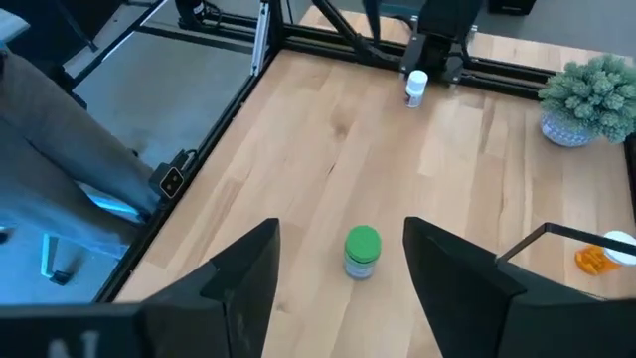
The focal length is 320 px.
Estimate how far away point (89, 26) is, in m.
2.196
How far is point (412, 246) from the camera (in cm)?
10.1
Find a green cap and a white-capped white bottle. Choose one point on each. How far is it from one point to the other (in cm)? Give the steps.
Green cap: at (363, 245), depth ≈ 40.9 cm
White-capped white bottle: at (418, 78), depth ≈ 60.3 cm
Offset in the image plane ≈ 30.2 cm
Depth offset = 60.3 - 40.9 = 19.4 cm
Distance = √(offset in the image plane² + depth offset²) = √(30.2² + 19.4²) = 35.9 cm
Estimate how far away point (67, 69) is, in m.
2.074
